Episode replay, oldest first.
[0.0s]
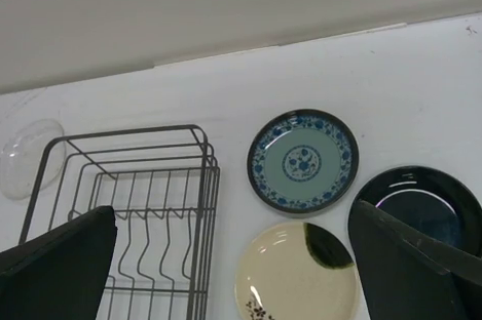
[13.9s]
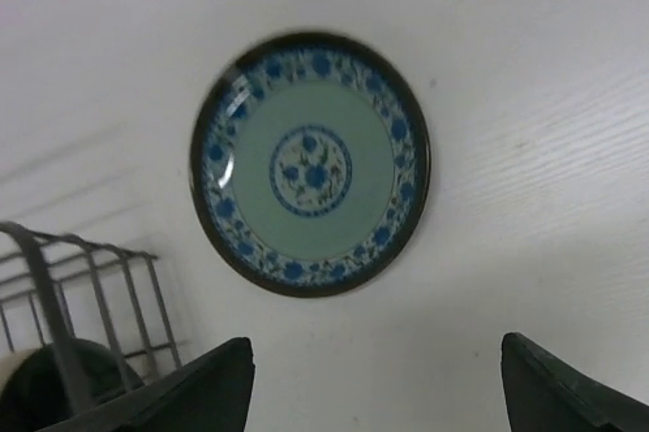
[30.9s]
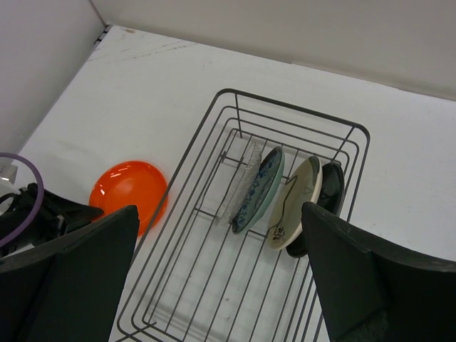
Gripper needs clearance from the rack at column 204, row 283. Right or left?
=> Right
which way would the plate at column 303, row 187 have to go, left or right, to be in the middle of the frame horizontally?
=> Left
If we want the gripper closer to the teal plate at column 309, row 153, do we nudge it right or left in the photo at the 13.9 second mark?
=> Left
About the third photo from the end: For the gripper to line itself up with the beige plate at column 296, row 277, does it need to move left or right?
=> Right
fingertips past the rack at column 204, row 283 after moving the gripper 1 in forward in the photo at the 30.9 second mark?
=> No
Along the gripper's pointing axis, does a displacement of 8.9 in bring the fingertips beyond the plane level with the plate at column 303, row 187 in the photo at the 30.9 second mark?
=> Yes
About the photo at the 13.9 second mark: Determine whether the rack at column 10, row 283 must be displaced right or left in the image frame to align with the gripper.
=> Right
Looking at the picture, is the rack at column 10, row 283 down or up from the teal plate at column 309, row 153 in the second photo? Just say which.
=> Down
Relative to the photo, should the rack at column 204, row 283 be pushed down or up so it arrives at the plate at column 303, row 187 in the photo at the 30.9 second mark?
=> Up
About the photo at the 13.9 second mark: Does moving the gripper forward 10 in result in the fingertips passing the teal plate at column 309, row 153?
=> Yes
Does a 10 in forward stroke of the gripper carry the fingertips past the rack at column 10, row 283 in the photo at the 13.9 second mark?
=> Yes
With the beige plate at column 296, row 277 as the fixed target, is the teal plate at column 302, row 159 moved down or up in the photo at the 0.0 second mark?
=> Down
